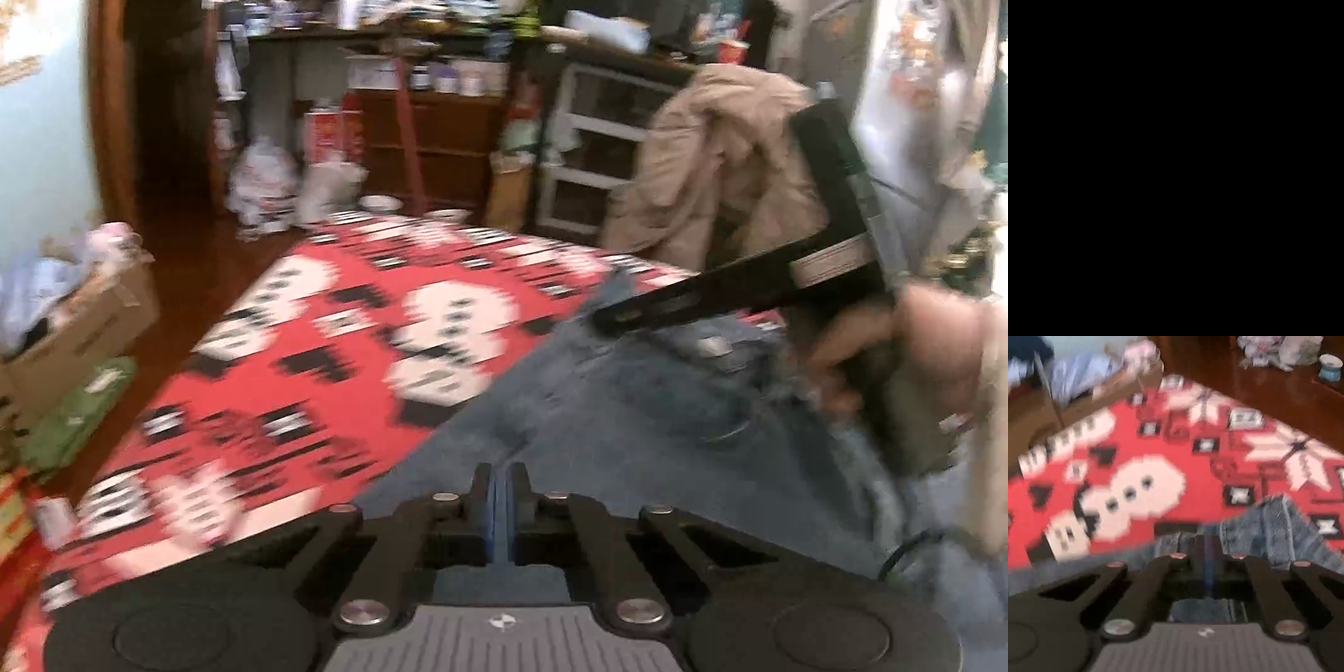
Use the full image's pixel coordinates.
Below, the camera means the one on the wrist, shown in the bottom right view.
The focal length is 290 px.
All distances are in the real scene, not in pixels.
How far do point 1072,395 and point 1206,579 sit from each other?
116.6 centimetres

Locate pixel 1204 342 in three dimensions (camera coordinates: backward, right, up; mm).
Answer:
(-1793, 184, 1117)

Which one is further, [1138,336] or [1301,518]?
[1138,336]

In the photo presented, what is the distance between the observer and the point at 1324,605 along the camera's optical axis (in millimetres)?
61

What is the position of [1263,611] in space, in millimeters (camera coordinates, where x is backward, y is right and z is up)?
(-62, 20, -25)

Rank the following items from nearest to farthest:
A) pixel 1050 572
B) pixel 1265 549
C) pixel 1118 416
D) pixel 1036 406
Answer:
pixel 1265 549 → pixel 1050 572 → pixel 1118 416 → pixel 1036 406

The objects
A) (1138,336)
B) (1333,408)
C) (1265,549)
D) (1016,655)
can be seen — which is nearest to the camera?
(1016,655)

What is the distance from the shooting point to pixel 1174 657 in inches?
1.98

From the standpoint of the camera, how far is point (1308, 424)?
1.034m

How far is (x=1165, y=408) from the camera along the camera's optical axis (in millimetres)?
309

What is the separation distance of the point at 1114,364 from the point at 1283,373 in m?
0.865

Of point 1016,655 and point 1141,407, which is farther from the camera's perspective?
point 1141,407

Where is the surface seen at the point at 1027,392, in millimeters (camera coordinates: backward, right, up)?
(-912, -557, 389)

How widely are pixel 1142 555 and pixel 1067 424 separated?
104.4 centimetres

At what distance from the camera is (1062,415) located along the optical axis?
1038mm

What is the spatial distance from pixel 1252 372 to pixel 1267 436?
4.457 ft

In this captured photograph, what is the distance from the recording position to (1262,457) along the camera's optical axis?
0.759 feet

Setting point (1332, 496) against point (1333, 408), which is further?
point (1333, 408)

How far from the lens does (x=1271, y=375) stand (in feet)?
4.395

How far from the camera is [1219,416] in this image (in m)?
0.279

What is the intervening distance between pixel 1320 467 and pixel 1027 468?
290mm

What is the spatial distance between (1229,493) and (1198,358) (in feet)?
5.434

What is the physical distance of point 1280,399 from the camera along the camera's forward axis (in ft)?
3.883
